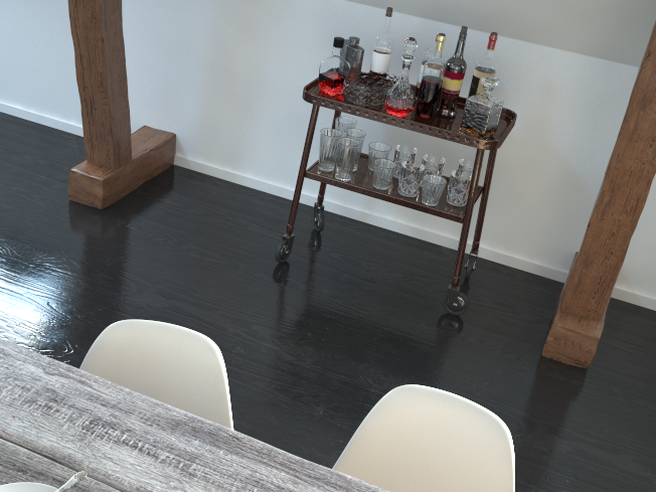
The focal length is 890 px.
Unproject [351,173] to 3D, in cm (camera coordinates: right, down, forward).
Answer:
(9, -28, 349)

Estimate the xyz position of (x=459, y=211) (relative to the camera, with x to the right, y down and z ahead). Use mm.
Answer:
(493, -128, 3398)

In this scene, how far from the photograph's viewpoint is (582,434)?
298cm

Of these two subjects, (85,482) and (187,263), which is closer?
(85,482)

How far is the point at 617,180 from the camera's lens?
118 inches

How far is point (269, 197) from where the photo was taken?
4188 mm

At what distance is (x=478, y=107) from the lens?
3.16m

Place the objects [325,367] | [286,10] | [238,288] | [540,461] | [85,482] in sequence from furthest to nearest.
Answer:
[286,10], [238,288], [325,367], [540,461], [85,482]

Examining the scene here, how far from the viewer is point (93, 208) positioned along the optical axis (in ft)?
12.6

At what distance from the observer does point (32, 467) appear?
1.43m

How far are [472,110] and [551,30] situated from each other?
1.71 feet

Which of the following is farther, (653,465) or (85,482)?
(653,465)

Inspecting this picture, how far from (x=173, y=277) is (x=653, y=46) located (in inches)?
73.8

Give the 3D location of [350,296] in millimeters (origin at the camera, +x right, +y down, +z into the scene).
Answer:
(88, 199, 3526)

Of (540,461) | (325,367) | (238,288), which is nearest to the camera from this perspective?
(540,461)

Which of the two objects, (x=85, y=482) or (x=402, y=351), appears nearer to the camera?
(x=85, y=482)

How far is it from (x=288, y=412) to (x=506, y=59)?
1.68 meters

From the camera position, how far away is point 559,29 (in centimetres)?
339

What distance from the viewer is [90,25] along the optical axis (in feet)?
11.5

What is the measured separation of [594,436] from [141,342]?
178 cm

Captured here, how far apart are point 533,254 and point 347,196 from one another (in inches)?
34.0

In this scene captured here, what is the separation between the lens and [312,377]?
3.03 m

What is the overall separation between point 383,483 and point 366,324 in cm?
159
